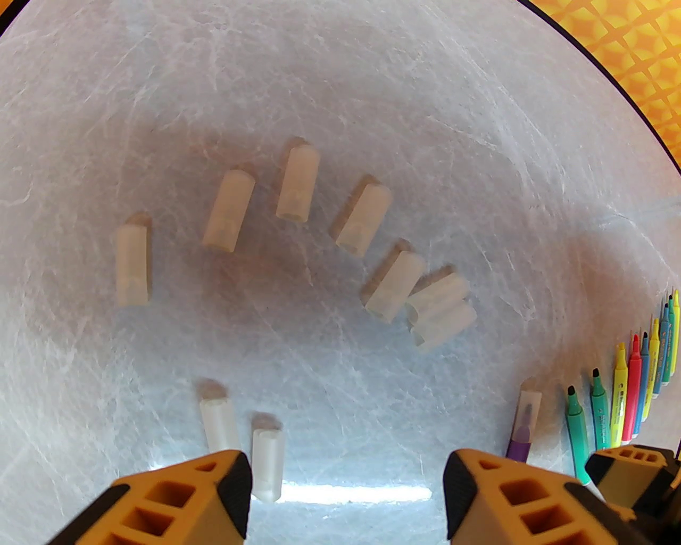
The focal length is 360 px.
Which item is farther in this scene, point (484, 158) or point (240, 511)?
point (484, 158)

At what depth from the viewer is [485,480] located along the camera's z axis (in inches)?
2.70

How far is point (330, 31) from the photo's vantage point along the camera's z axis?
7.22 inches

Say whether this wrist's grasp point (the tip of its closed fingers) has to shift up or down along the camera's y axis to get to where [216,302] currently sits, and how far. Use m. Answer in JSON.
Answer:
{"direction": "up", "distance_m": 0.038}

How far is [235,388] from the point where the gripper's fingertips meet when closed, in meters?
0.080

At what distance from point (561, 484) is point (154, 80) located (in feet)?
0.785

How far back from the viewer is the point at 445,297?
0.195 meters

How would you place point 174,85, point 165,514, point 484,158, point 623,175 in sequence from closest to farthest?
point 165,514 → point 174,85 → point 484,158 → point 623,175

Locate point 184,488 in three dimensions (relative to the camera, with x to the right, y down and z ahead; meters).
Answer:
(-0.037, 0.048, 0.069)

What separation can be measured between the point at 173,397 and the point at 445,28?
310 mm

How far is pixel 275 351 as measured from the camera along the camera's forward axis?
6.52 inches

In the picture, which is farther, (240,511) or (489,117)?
(489,117)

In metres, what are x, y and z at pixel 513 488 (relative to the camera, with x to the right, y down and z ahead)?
(0.042, 0.049, 0.067)

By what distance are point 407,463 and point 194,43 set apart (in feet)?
0.901

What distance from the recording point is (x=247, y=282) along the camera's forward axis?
0.163 m

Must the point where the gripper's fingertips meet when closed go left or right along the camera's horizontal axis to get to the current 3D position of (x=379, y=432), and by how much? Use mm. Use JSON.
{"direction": "right", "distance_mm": 27}

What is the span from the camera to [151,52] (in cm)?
14.9

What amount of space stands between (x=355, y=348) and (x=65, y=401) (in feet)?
0.512

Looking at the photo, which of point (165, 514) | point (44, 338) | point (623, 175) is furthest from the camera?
point (623, 175)

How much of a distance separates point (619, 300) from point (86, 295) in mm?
413

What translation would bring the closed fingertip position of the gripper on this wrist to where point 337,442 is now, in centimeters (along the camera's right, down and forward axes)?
(0.4, 3.4, 8.1)

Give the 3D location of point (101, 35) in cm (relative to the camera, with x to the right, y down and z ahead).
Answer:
(-15.2, -16.0, 13.7)

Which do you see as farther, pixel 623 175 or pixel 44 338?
pixel 623 175

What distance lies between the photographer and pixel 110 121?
0.468ft

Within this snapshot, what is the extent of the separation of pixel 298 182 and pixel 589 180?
10.61 inches

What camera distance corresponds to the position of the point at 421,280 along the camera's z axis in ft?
0.627

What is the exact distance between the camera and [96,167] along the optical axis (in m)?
0.141
